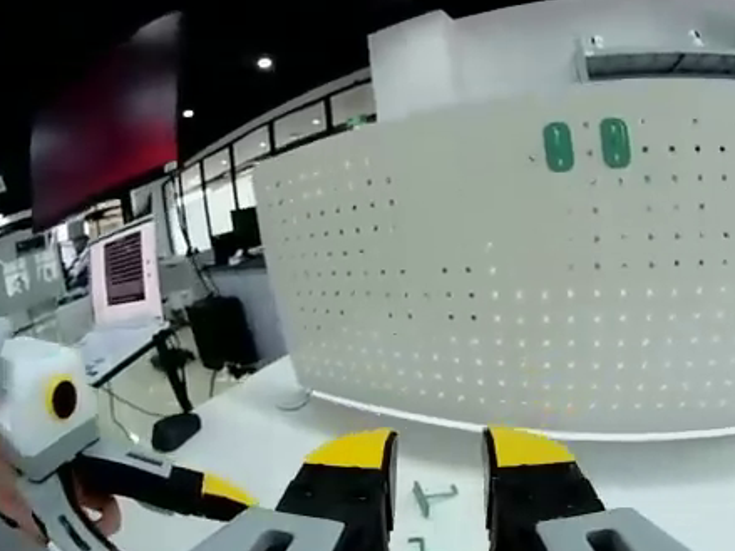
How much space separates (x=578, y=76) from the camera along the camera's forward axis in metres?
1.95

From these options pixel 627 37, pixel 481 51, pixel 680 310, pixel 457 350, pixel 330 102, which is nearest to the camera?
pixel 680 310

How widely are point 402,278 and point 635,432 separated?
321 millimetres

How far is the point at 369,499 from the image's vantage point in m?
0.07

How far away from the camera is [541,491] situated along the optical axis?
65 millimetres

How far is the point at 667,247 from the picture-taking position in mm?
223

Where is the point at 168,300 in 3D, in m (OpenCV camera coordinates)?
(-2.686, 0.342, 4.185)

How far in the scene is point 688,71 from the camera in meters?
1.35

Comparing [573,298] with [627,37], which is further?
[627,37]

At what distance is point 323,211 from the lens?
0.44m

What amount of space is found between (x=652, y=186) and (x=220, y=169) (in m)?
5.99

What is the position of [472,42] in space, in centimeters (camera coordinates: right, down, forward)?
(76.7, -190.1, 233.1)

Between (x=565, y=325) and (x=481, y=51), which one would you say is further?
(x=481, y=51)

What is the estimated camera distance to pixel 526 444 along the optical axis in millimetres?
86

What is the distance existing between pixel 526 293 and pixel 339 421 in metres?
0.32

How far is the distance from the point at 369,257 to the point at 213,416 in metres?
0.39

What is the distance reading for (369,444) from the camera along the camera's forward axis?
0.09 meters

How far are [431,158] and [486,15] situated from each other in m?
2.87

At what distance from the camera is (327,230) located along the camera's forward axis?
0.44 meters

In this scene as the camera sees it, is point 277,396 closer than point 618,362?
No

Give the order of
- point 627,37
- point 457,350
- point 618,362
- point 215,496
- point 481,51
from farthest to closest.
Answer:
point 481,51, point 627,37, point 457,350, point 618,362, point 215,496

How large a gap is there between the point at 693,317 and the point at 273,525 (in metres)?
0.35

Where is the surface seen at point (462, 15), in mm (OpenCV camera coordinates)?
(676, -2158, 2279)
